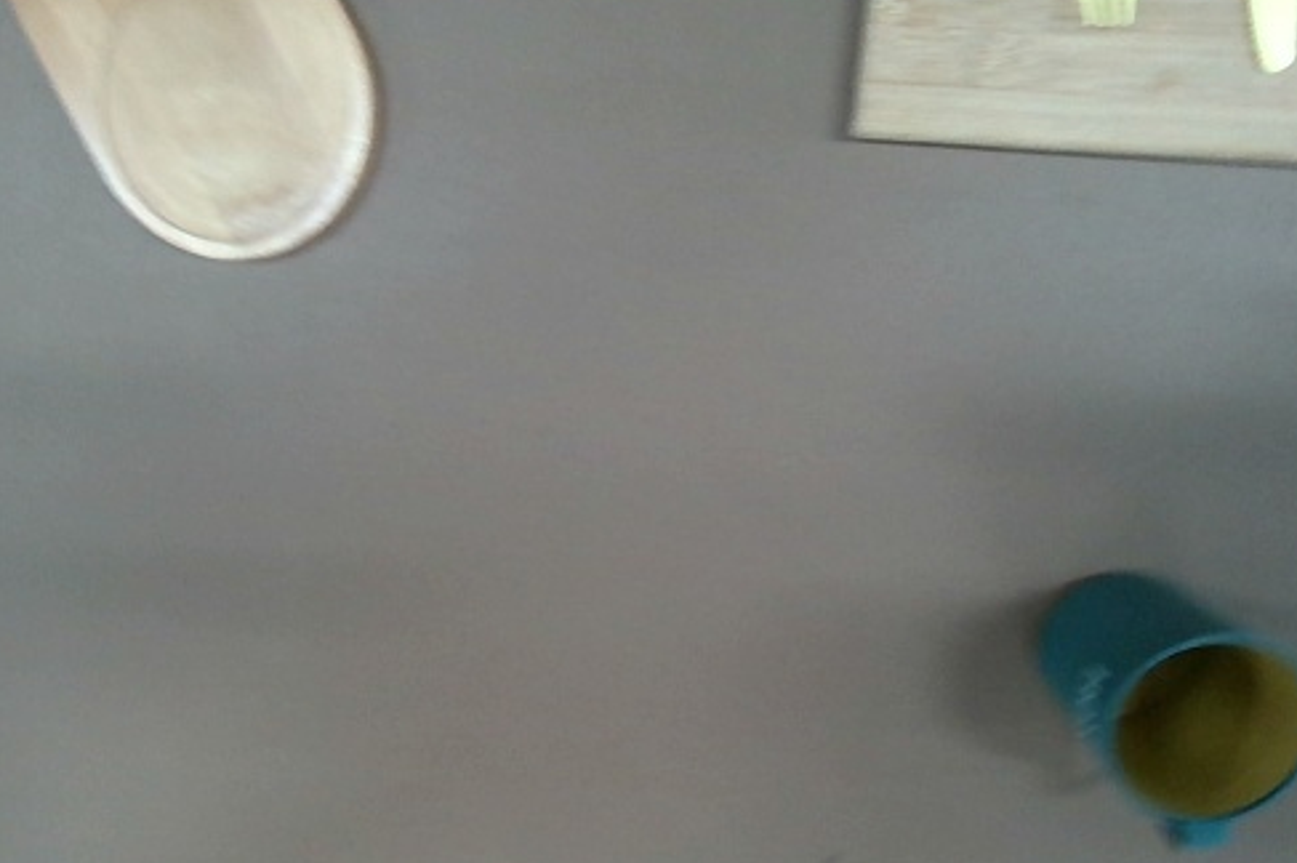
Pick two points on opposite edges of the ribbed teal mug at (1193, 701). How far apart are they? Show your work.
Real size ≈ 12.2 cm
Edge pixels: (1082, 581), (1277, 792)
Size in the image = √((1277 - 1082)² + (792 - 581)²) = 287 px
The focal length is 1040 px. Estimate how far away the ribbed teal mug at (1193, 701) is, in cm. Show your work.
Distance from the camera = focal length · real size / size in the image = 1040 · 12.2 / 287 = 44.2 cm
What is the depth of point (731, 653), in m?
0.521
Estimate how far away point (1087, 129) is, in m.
0.426
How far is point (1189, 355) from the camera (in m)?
0.461
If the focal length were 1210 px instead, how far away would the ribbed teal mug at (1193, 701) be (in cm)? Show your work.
Distance from the camera = focal length · real size / size in the image = 1210 · 12.2 / 287 = 51.4 cm
